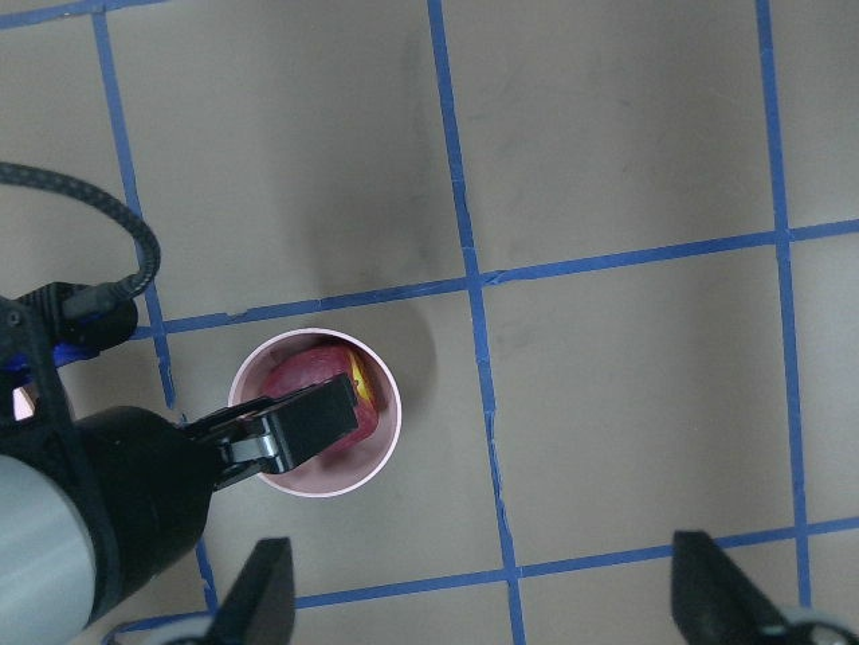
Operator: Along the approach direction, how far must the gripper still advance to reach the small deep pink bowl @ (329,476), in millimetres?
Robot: Roughly 278 mm ahead of the tips.
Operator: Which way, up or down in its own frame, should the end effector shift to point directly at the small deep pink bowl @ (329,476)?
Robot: You'd move down.
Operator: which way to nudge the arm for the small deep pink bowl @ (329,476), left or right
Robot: Confirmed: left.
